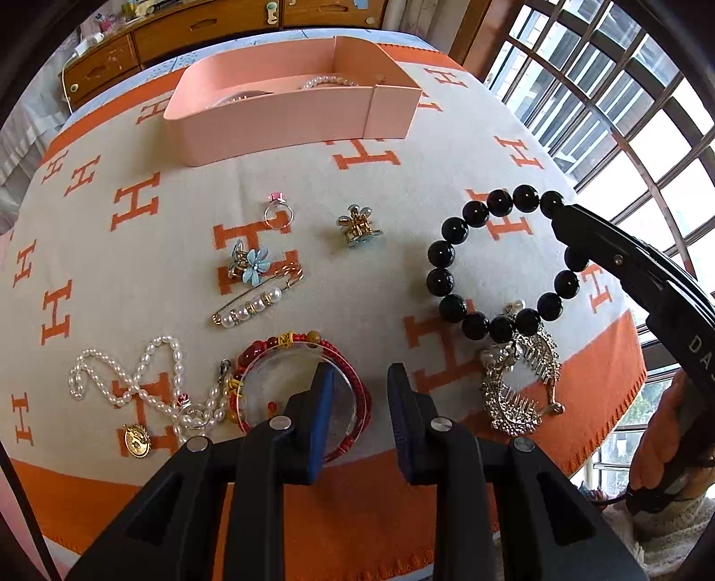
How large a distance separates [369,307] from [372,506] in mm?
104

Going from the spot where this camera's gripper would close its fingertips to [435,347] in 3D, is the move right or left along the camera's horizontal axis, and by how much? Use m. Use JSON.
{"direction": "right", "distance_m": 0.042}

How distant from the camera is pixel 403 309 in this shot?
14.4 centimetres

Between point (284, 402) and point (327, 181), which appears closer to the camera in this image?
point (284, 402)

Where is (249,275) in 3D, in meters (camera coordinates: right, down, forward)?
(-0.053, -0.014, 0.129)

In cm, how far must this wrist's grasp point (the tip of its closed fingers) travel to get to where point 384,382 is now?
1.5

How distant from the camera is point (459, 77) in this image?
261mm

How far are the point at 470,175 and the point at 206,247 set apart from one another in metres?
0.195

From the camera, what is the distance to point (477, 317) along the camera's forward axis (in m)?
0.135

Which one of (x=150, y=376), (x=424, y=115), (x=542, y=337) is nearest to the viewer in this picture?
(x=150, y=376)

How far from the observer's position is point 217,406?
11.6 cm

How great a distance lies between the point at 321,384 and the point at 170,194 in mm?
164

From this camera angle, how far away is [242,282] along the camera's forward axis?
5.39 inches

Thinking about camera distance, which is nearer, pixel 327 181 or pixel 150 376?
pixel 150 376

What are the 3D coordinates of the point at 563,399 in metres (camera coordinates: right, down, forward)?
(0.142, 0.066, 0.140)

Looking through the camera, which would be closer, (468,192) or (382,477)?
(382,477)

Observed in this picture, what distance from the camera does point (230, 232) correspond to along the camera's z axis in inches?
5.70

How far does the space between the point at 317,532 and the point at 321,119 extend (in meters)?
0.247

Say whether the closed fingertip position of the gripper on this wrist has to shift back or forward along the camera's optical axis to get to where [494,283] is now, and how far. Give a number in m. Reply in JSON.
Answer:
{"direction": "forward", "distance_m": 0.027}

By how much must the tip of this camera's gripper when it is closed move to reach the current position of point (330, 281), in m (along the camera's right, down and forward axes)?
(-0.013, -0.046, 0.013)

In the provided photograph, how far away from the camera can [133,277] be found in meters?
0.128

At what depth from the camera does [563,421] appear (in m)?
0.134

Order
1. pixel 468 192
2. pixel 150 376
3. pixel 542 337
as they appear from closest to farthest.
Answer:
pixel 150 376 → pixel 542 337 → pixel 468 192

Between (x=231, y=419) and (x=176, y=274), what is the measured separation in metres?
0.086

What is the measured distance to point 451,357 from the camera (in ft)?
0.458

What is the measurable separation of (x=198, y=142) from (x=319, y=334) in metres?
0.150

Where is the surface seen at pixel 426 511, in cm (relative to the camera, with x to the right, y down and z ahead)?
(3.7, 11.0, 11.1)
